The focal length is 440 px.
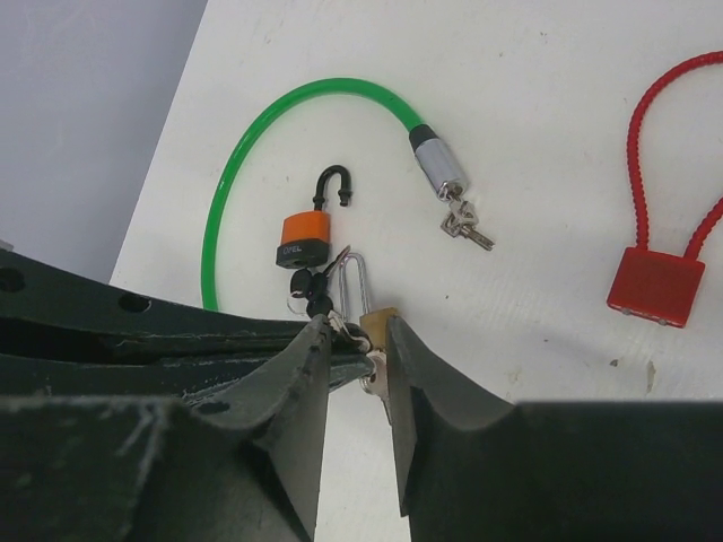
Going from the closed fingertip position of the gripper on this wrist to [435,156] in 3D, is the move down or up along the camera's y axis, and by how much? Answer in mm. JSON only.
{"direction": "up", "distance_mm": 95}

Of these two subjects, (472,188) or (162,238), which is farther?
(162,238)

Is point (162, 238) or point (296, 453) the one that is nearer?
point (296, 453)

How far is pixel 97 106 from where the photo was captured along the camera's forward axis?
59.2 centimetres

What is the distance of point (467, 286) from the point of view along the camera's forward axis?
0.925 ft

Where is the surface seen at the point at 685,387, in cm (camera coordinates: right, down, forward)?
(15.2, 5.4, 20.6)

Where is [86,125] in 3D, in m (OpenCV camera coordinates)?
(-0.375, -0.201, 0.589)

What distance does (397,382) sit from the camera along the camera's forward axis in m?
0.11

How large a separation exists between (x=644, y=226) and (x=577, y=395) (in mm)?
94

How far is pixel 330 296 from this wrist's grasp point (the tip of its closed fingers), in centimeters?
20.2

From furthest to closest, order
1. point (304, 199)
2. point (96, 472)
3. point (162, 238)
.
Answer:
point (162, 238) > point (304, 199) > point (96, 472)

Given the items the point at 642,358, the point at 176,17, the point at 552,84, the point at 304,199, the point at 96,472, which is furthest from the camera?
the point at 176,17

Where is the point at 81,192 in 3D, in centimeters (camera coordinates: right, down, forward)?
(-39.6, -11.5, 61.3)

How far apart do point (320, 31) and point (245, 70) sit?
0.11 m

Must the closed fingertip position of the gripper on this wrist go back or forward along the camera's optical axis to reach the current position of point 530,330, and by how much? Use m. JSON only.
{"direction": "forward", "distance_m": 0.104}

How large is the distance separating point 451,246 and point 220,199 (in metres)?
0.28

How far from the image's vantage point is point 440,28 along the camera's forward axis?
33.2 cm

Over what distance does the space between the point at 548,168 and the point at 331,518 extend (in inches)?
10.96

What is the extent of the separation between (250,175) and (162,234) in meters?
0.17

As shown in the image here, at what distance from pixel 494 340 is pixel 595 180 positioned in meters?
0.11

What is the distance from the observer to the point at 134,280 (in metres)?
0.56

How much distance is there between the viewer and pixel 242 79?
1.607 ft

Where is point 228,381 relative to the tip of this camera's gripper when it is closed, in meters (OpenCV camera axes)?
(-0.041, 0.016, -0.013)

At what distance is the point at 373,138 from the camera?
35.4 centimetres

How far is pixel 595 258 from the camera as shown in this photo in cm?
23.9

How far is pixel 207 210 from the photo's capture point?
0.49 metres

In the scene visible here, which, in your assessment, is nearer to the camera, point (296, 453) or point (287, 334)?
point (296, 453)
